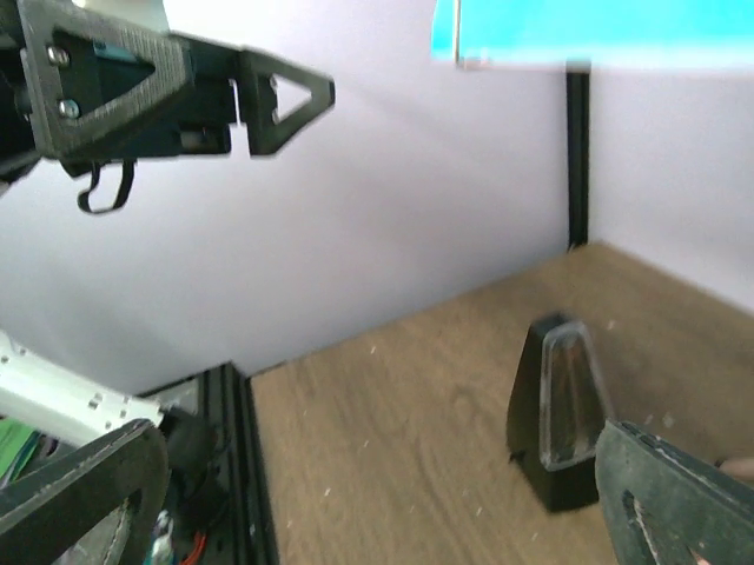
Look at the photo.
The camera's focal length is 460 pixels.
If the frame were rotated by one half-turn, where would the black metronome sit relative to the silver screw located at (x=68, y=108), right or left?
left

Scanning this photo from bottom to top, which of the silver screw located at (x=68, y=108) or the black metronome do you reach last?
the silver screw

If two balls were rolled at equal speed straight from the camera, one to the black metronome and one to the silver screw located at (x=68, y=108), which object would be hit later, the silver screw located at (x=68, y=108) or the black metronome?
the black metronome

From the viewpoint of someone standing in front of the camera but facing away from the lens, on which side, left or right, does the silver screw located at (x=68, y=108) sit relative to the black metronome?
left

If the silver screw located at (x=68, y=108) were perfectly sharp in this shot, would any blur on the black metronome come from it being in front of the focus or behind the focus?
behind the focus

